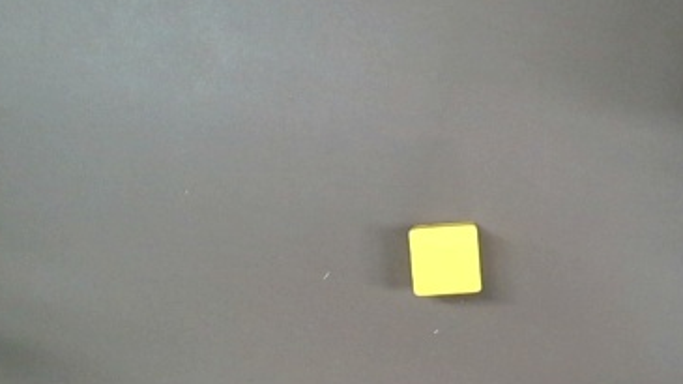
Operator: Planning a pinch grasp: is the block at (444, 259) narrower than the 0.02 m finger gap? Yes or no?
Robot: no
